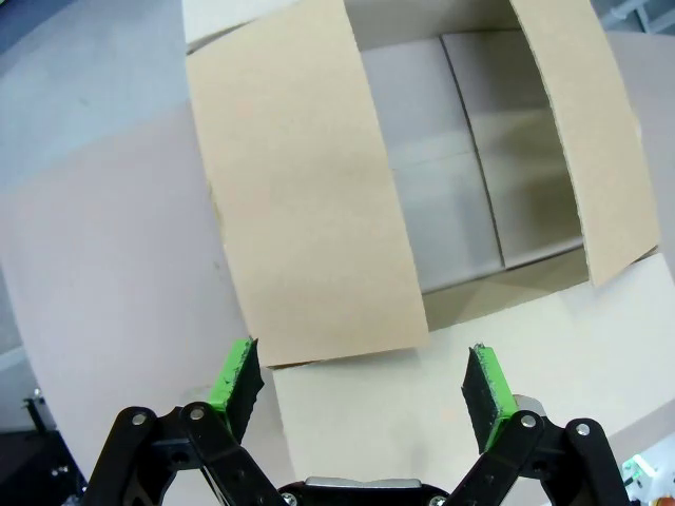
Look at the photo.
What is the distance between the camera and point (248, 342), in cm?
approximately 13.7 cm
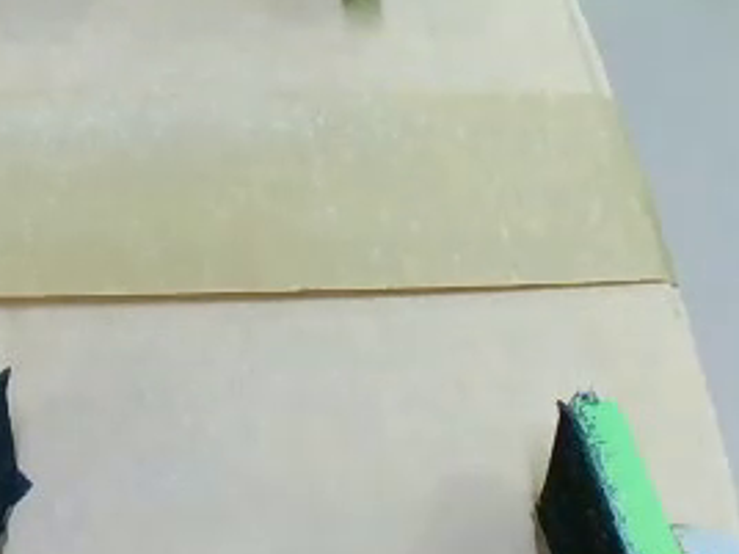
What is the distance between the camera and point (246, 59), in cm?
approximately 19.4 cm
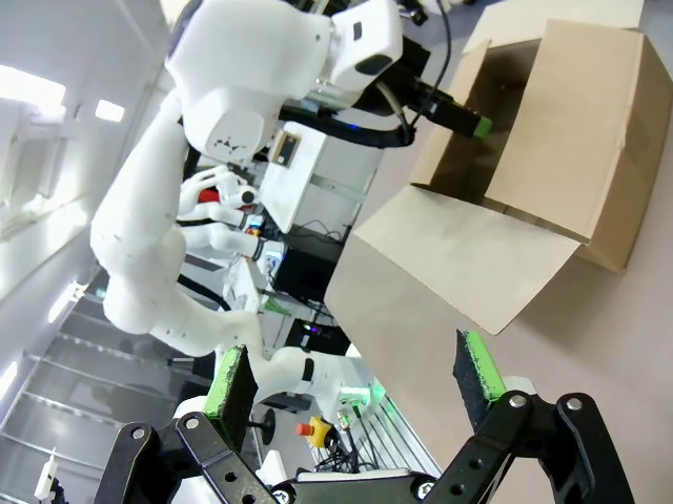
What is the distance between the camera and point (360, 362), in cm?
approximately 94.3 cm
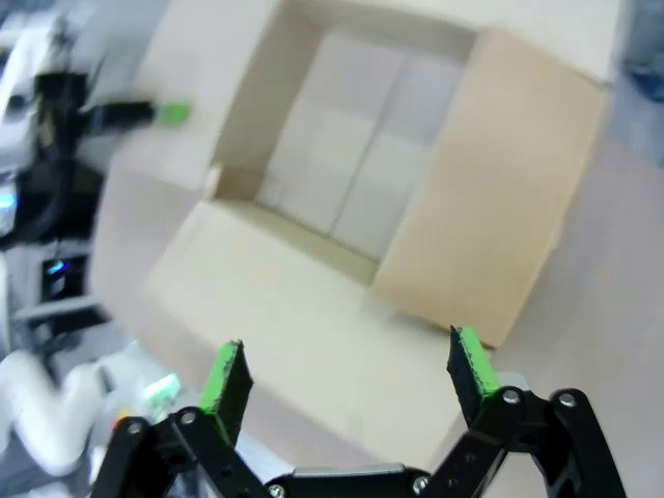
What is the distance between the camera and point (256, 119), in cm?
approximately 43.0 cm
